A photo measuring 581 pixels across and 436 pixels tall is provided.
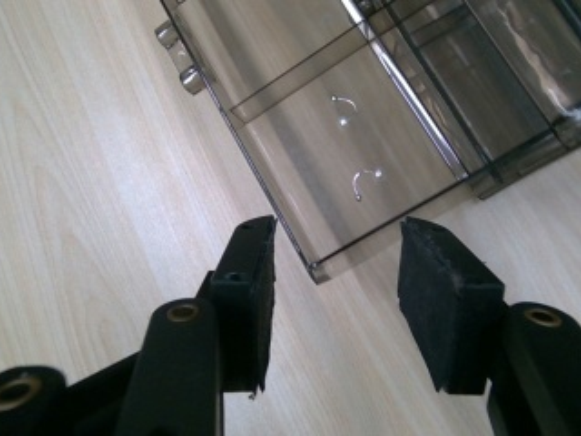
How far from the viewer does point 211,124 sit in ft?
0.693

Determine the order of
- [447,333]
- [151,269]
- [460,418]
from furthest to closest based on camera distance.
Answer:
1. [151,269]
2. [460,418]
3. [447,333]

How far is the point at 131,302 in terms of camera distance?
8.06 inches

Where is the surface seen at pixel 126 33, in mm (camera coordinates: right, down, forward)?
(-94, -105, 226)

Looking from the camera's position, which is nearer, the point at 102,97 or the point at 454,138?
the point at 454,138

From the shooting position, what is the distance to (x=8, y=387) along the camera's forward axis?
0.055 meters

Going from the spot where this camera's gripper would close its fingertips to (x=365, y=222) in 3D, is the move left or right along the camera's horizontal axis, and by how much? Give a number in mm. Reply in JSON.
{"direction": "right", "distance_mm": 26}

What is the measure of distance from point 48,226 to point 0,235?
0.029 m

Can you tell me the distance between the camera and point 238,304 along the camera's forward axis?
0.234ft

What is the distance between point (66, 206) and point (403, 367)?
0.194 meters

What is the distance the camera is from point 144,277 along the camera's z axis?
0.674 ft

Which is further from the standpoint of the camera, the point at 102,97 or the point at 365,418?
the point at 102,97

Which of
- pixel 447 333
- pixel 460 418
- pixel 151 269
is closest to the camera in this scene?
pixel 447 333

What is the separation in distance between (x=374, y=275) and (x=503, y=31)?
138 mm

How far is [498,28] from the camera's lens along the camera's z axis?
195 millimetres

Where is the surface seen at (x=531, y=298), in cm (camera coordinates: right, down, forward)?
(11.1, 3.7, 17.8)

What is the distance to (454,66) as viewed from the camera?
197 millimetres

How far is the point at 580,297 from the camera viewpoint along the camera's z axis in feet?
0.576

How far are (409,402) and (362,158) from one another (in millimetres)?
118

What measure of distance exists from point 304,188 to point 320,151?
0.020 meters

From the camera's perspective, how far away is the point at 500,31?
19.5 centimetres

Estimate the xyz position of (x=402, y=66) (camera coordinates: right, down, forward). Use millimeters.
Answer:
(57, -78, 201)

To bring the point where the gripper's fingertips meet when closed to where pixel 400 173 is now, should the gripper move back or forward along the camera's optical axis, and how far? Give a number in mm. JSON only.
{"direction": "forward", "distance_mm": 82}

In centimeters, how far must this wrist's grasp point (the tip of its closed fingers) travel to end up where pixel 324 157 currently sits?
9.6

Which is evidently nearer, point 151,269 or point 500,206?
point 500,206

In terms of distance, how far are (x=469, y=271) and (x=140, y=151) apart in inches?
7.43

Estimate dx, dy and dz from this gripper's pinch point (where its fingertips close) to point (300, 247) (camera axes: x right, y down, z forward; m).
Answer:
(-0.006, 0.008, 0.084)
